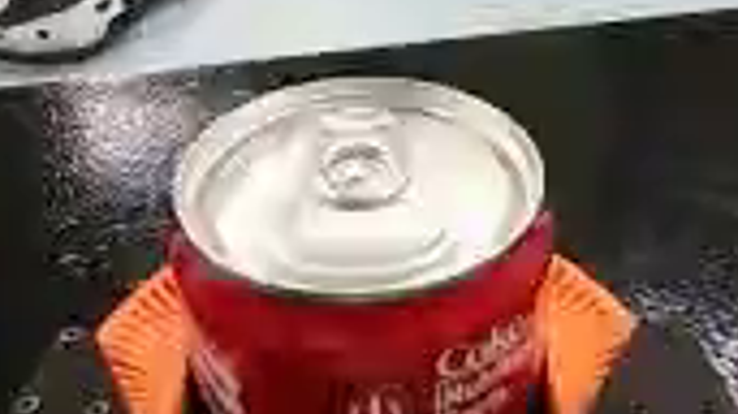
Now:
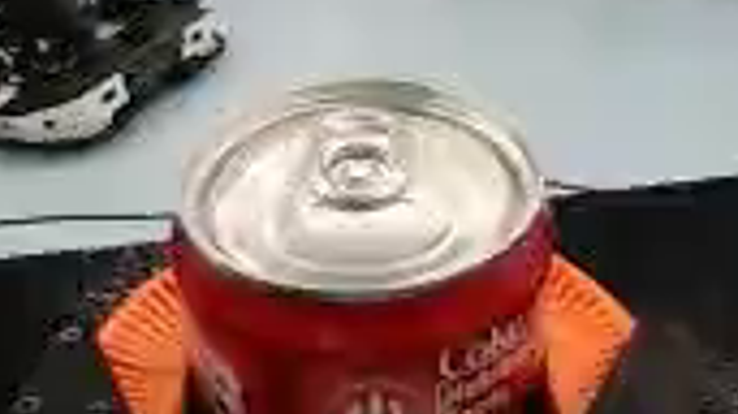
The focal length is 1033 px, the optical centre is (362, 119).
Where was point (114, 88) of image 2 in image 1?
out of view
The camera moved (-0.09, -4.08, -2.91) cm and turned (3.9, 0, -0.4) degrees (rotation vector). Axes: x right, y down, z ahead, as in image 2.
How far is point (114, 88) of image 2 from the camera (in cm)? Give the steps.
Same point in image 1: out of view, so can't triangulate
Estimated depth ≈ 213.6 cm
